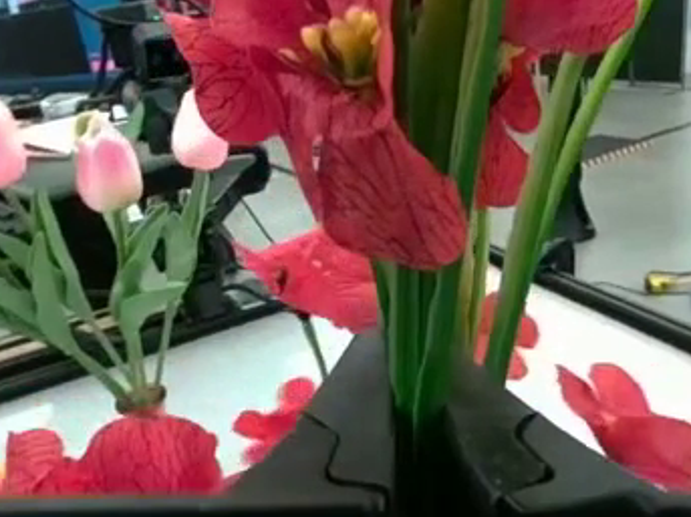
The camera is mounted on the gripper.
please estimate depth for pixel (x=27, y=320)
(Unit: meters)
Somewhere near 0.369 meters.

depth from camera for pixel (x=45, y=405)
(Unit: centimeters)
Roughly 69.9 centimeters.

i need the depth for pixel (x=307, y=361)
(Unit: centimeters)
Roughly 72.0 centimeters from the viewpoint.

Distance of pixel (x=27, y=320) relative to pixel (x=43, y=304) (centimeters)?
~1.3 centimeters

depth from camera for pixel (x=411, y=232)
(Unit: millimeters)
The depth is 82 millimeters.

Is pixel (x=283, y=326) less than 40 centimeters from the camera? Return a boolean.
False

